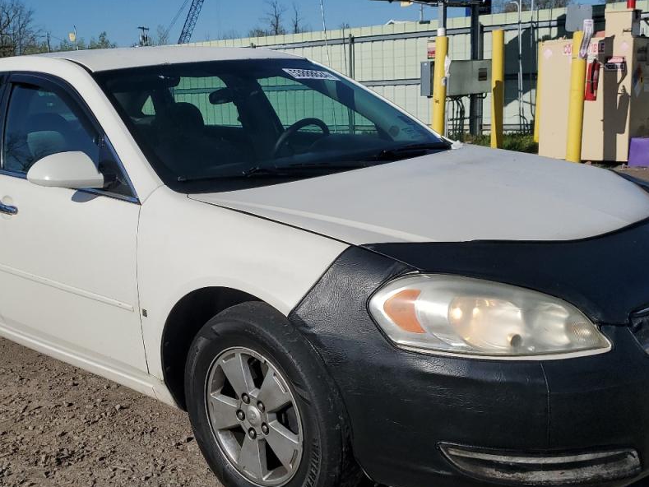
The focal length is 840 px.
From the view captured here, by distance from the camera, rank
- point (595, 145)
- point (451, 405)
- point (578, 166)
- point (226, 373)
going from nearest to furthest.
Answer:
1. point (451, 405)
2. point (226, 373)
3. point (578, 166)
4. point (595, 145)

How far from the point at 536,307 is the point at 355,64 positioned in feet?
53.6

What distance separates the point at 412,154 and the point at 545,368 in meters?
1.67

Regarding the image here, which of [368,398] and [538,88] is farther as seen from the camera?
[538,88]

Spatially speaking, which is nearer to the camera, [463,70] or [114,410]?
[114,410]

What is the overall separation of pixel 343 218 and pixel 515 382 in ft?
2.62

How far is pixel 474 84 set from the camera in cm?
1340

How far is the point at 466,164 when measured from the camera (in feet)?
11.8

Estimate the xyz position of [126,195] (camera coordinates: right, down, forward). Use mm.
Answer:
(-769, -186, 3253)

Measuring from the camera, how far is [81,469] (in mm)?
3325

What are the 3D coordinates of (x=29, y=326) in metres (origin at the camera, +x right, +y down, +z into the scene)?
(-1.36, 0.38, 3.83)

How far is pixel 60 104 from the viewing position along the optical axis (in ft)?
12.2

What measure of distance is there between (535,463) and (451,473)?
0.24 m

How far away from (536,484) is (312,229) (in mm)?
1018

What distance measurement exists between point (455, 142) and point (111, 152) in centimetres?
175

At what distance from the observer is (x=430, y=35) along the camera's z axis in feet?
55.5

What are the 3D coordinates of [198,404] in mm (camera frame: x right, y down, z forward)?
(-453, 579, 2999)

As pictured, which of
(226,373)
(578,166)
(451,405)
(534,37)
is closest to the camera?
(451,405)

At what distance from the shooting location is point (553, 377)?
232 cm

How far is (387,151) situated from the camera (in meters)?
3.79

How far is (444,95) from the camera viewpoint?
1307cm

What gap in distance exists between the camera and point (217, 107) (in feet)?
12.8

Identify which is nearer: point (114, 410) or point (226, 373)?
point (226, 373)
